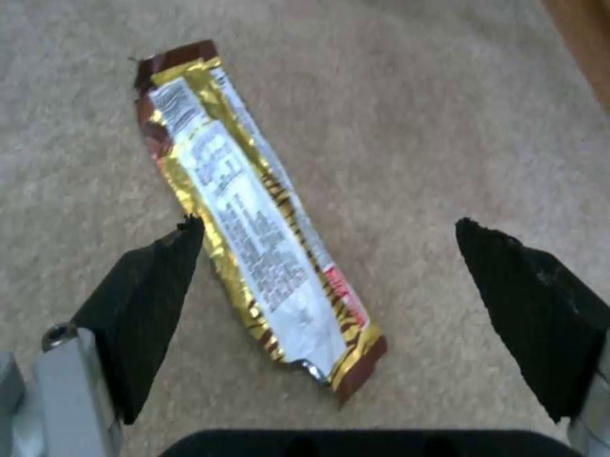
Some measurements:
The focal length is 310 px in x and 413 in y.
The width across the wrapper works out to 0.06 m.
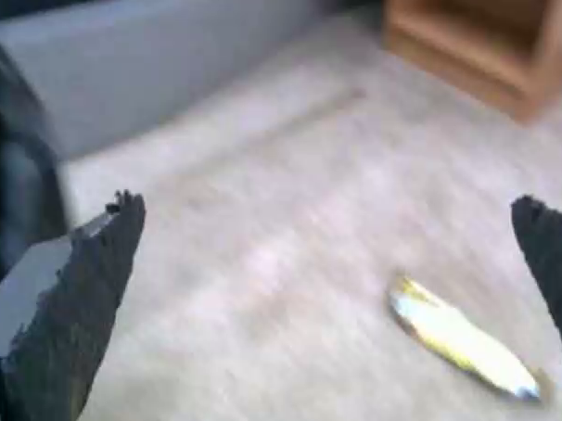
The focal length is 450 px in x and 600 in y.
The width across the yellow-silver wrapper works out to 0.05 m.
